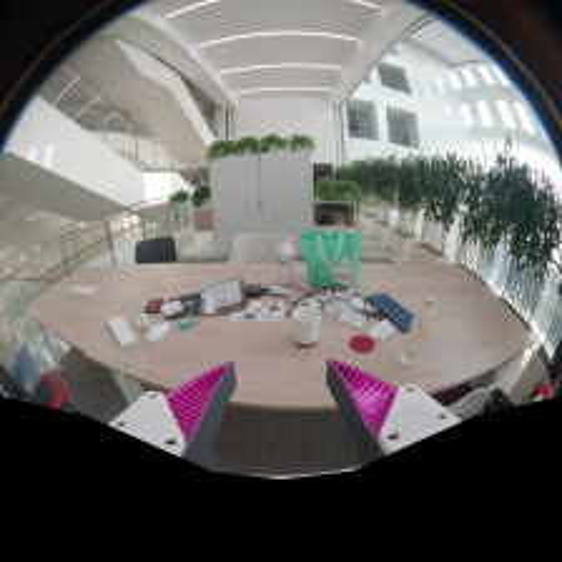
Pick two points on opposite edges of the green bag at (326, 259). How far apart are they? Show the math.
True span ≈ 24.8 cm
Edge pixels: (304, 259), (357, 259)
Span in the image = 357 - 304 = 53 px
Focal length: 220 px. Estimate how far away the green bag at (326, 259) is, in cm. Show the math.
Depth = focal length · true span / span in the image = 220 · 24.8 / 53 = 102.9 cm
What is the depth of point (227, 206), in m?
3.228
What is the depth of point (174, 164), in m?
5.202
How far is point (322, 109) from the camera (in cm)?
582.8
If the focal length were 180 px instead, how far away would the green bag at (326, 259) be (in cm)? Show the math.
Depth = focal length · true span / span in the image = 180 · 24.8 / 53 = 84.2 cm
